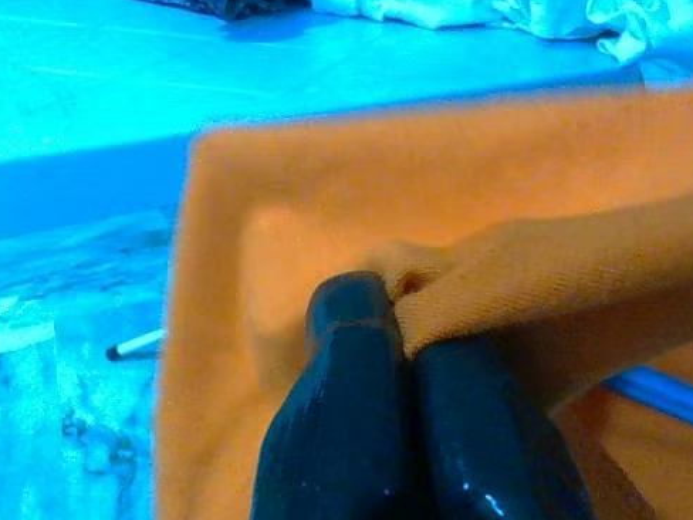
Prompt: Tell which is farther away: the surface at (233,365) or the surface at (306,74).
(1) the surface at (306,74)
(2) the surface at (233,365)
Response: 1

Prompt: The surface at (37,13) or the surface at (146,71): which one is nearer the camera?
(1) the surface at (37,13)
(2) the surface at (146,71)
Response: 2

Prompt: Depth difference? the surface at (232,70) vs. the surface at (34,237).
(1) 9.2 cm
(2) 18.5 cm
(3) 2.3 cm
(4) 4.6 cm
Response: 1

